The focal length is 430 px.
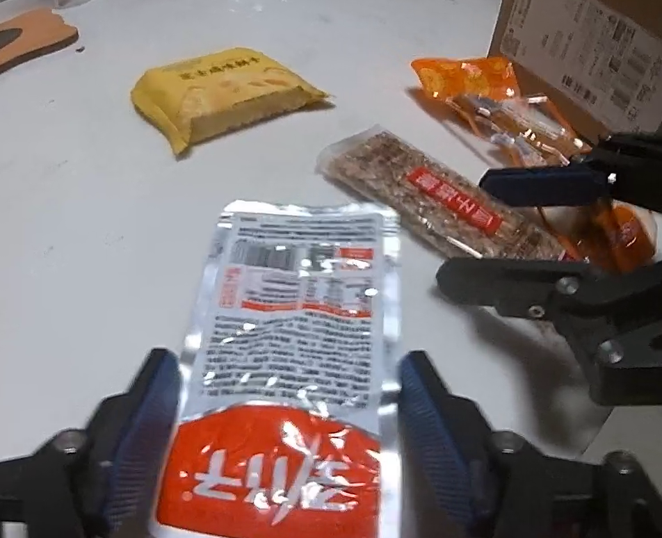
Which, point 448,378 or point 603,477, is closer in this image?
point 603,477

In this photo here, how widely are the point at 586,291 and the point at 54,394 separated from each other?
16.7 cm

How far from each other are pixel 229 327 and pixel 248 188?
0.07 metres

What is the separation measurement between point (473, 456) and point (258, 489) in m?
0.06

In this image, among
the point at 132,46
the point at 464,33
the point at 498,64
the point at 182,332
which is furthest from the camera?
the point at 464,33

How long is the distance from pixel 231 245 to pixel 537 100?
212 millimetres

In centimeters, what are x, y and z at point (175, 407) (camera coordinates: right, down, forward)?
(-4.4, 4.1, 11.4)

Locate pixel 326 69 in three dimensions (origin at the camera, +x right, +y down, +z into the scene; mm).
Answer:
(-1, -136, 269)

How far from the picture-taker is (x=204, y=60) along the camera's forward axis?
226 millimetres

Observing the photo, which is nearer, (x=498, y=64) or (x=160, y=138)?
(x=160, y=138)

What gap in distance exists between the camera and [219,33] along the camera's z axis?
30.2 cm

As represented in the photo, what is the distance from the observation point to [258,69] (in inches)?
8.77

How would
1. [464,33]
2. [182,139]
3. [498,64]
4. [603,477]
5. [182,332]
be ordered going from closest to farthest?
[603,477], [182,332], [182,139], [498,64], [464,33]

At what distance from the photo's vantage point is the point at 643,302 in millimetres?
100

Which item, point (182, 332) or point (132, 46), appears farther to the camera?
point (132, 46)

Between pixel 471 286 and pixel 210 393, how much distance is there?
0.307 ft

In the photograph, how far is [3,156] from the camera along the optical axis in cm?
18.2

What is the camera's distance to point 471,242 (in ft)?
0.53

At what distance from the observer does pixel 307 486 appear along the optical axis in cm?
10.6

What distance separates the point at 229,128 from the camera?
0.21 m

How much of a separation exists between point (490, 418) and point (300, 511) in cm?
6.8

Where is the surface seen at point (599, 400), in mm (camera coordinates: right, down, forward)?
(75, 37, 97)

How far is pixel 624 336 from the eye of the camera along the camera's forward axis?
9.3 centimetres
